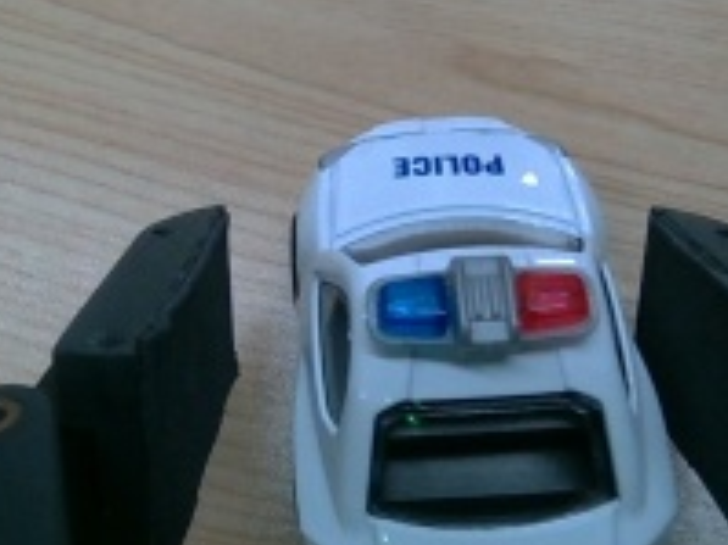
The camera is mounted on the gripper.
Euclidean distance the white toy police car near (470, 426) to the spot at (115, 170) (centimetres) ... 7.6
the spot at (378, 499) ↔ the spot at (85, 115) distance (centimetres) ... 8.5
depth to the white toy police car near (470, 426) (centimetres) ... 7.9
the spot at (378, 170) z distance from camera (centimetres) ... 10.3
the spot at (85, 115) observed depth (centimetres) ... 13.1
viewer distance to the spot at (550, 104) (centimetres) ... 12.8
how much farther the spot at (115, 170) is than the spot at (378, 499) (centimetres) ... 4.7
